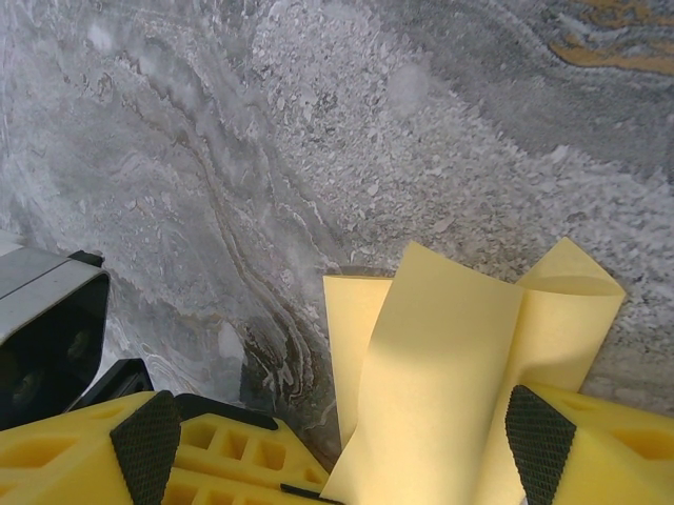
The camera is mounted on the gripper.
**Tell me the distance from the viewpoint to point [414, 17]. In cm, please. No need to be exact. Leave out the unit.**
10

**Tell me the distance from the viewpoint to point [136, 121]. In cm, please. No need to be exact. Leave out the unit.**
20

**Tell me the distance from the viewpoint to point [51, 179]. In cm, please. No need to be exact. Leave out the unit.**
32

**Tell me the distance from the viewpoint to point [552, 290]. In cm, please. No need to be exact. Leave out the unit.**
9

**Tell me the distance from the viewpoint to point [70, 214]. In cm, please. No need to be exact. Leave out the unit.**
30

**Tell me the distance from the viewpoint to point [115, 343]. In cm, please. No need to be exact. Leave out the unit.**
28

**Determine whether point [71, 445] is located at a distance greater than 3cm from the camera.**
Yes.

